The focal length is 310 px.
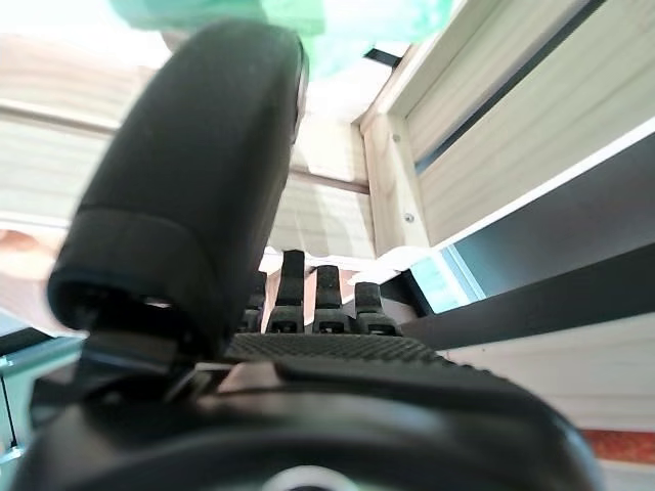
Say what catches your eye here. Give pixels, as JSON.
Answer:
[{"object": "green leaves", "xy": [338, 27]}]

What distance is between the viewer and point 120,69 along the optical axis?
23.3 cm

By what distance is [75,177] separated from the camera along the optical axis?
19.8cm

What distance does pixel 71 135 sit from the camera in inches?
8.13
